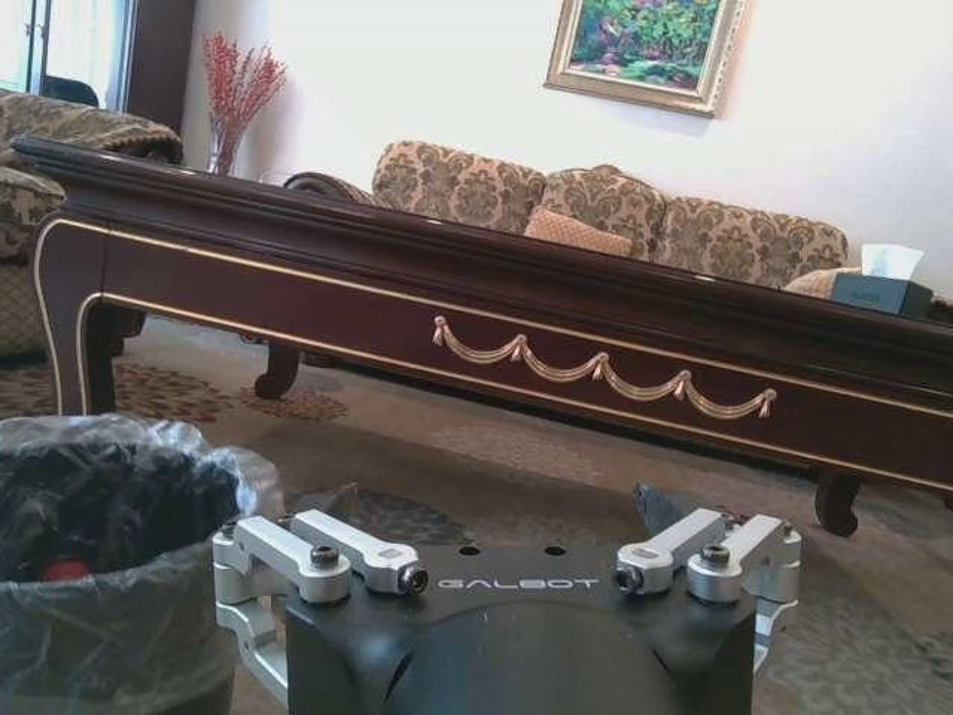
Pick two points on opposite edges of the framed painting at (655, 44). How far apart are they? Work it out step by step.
Actual size: about 79.3 cm
Opposite edges: (558, 27), (728, 58)
Size in the image = sqrt((728 - 558)^2 + (58 - 27)^2) = 173 px
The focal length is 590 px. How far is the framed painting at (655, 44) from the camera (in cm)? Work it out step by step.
Distance = focal length * actual size / size in the image = 590 * 79.3 / 173 = 270.4 cm
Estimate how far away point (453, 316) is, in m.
0.793
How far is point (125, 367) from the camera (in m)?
1.606
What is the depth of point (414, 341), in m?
0.807
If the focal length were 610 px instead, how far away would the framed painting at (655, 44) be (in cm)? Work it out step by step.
Distance = focal length * actual size / size in the image = 610 * 79.3 / 173 = 279.6 cm
